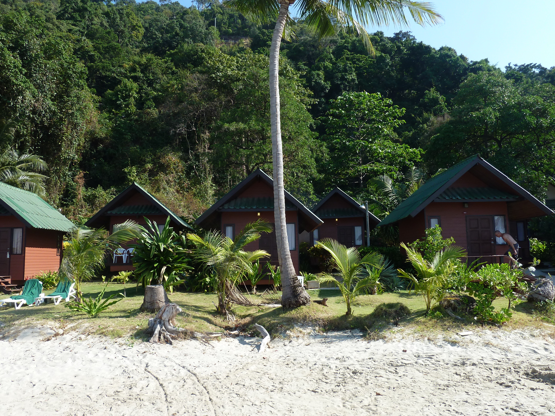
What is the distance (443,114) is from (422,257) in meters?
29.1

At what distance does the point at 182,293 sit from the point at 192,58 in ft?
106

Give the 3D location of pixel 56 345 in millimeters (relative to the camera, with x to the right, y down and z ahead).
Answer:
(-4409, 2750, 7804)

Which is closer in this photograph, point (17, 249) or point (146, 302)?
point (146, 302)

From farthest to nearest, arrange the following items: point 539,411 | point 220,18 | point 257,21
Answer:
point 220,18 → point 257,21 → point 539,411

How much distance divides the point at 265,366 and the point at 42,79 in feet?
82.3

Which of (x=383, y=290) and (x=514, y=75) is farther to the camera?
(x=514, y=75)

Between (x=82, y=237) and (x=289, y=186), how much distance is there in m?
18.7

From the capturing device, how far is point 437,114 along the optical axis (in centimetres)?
3842

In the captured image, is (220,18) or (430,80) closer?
(430,80)

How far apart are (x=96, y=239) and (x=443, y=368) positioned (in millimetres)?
8437

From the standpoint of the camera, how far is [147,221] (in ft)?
41.6

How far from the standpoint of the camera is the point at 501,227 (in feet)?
50.4

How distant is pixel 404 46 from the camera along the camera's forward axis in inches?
1761

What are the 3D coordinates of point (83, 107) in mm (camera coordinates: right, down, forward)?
(-14102, -7309, 28400)

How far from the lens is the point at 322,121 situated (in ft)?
128

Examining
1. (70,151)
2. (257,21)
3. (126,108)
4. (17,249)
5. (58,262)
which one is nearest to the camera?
(257,21)

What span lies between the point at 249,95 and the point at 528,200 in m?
18.9

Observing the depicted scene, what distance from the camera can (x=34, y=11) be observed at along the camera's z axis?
122 ft

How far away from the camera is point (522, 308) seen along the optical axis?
9.32 m

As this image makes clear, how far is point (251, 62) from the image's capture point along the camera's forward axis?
3017 centimetres

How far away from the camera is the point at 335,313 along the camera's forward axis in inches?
376

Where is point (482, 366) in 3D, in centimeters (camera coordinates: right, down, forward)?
(330, 257, 652)
